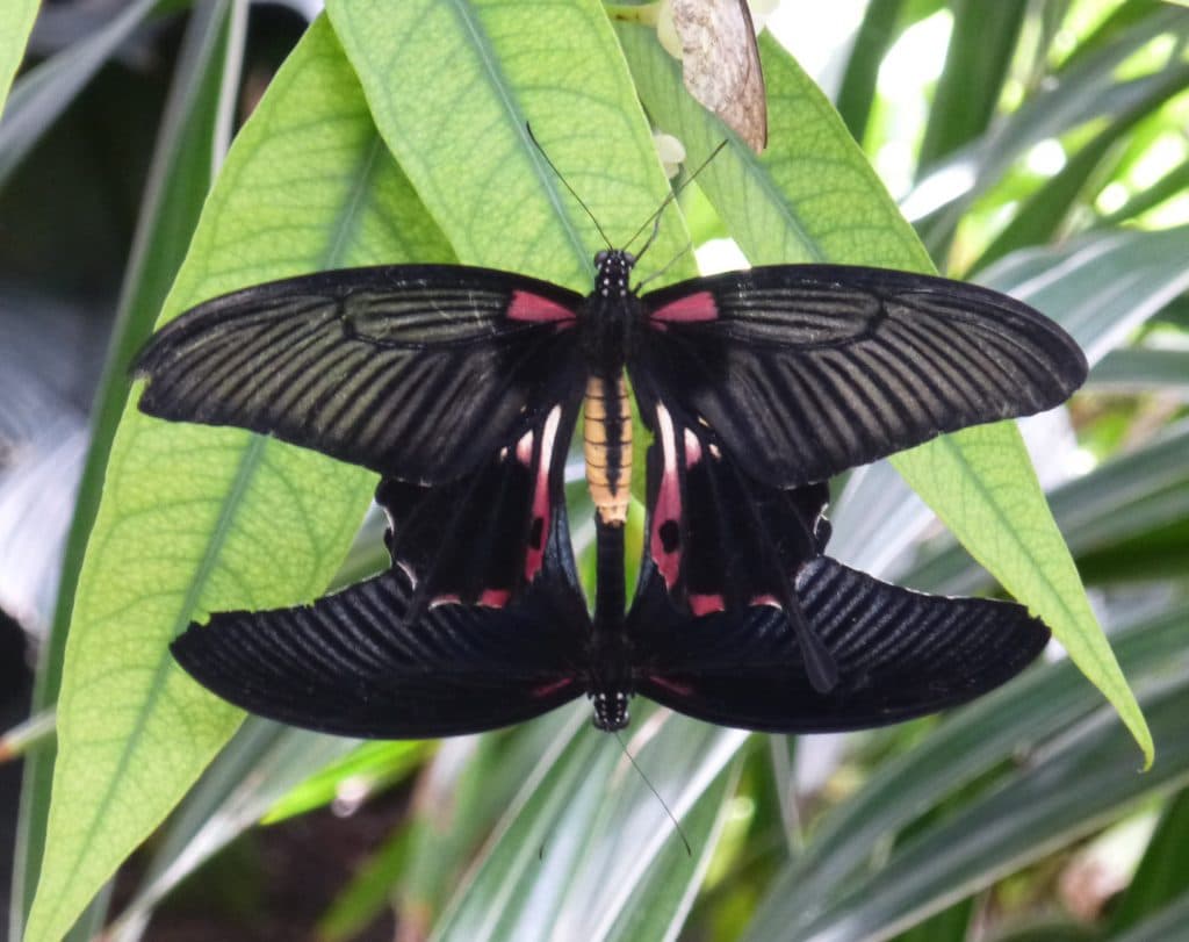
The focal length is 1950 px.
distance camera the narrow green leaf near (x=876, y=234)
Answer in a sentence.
Measured from the camera, the narrow green leaf near (x=876, y=234) is 0.253 metres away.
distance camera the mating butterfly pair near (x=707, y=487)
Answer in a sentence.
Measured from the camera, the mating butterfly pair near (x=707, y=487) is 0.260 metres away.
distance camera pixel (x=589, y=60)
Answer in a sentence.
Measured from the camera, pixel (x=589, y=60) is 0.242 metres away.
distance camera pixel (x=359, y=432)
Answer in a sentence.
Measured from the camera, pixel (x=359, y=432) is 0.239 metres away.
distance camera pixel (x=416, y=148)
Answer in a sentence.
Measured from the camera, pixel (x=416, y=148) is 0.240 metres away.
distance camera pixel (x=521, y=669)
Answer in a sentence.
Measured from the camera, pixel (x=521, y=669) is 0.266 metres away.
